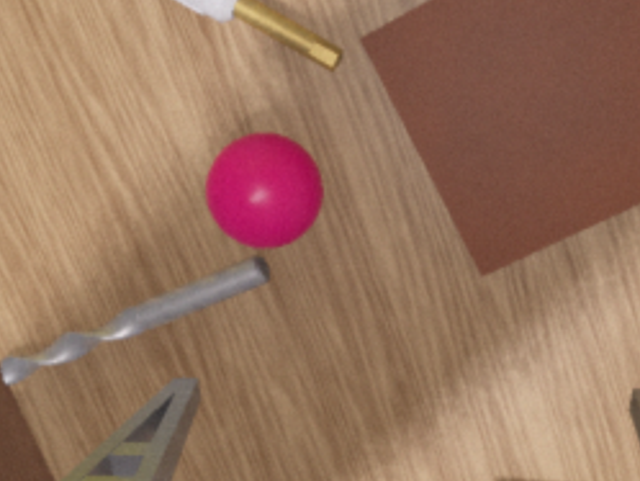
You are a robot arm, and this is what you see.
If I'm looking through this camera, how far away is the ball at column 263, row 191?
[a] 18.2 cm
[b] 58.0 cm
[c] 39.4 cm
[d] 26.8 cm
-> d
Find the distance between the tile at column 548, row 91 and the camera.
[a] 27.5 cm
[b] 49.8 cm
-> a
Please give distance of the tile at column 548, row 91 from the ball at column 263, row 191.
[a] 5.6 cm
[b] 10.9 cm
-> b
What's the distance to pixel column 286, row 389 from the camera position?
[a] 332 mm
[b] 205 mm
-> a
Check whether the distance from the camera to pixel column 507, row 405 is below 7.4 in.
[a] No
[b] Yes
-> a
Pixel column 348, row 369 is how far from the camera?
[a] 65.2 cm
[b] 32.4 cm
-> b
